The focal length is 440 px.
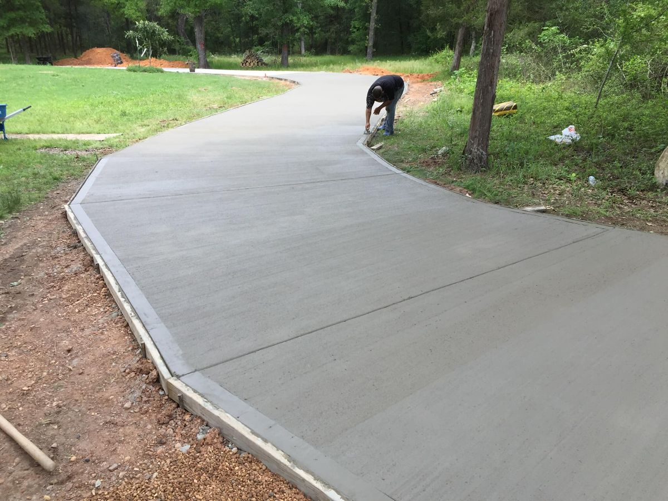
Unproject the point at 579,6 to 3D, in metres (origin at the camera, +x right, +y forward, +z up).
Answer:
(10.43, 18.78, 10.33)

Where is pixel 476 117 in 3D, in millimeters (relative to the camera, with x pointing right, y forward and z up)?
(2204, 6859, 2066)

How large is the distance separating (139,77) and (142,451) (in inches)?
963

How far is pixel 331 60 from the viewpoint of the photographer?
34.7m

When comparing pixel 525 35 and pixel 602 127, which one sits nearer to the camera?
pixel 602 127

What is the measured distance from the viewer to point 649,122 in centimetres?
777

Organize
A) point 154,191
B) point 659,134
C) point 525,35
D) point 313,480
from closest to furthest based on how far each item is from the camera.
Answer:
point 313,480, point 154,191, point 659,134, point 525,35

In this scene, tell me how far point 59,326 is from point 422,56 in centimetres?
3816

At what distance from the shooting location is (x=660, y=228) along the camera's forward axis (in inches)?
192

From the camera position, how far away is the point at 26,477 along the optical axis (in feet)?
6.32

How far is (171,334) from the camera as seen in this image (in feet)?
9.11

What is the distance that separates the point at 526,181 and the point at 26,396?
6.22m

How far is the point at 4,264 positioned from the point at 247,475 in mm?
3329

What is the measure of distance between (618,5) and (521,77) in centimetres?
313

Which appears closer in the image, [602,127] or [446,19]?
[602,127]

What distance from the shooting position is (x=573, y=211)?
531cm

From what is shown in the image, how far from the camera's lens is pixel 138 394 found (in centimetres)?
242

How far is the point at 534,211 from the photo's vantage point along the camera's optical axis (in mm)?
5297

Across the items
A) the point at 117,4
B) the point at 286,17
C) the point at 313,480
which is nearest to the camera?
the point at 313,480

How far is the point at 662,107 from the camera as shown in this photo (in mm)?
8430

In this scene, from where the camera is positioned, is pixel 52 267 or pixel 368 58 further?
pixel 368 58

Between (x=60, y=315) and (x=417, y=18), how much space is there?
44.5 m

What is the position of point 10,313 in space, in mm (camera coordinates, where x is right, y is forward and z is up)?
(-2314, 3164, -452)
